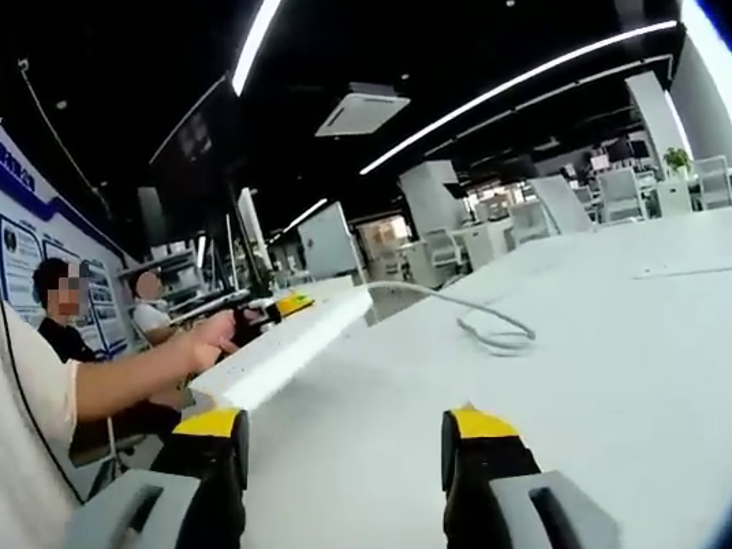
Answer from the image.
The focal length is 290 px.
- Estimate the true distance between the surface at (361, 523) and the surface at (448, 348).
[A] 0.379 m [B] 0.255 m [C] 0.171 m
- [B] 0.255 m
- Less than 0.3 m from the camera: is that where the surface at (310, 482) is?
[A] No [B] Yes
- [B] Yes
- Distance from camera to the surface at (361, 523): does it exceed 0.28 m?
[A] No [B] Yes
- [A] No
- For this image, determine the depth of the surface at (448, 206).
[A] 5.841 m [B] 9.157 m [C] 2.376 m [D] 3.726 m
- [A] 5.841 m
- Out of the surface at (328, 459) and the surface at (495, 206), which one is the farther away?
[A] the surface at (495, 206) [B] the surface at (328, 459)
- [A] the surface at (495, 206)
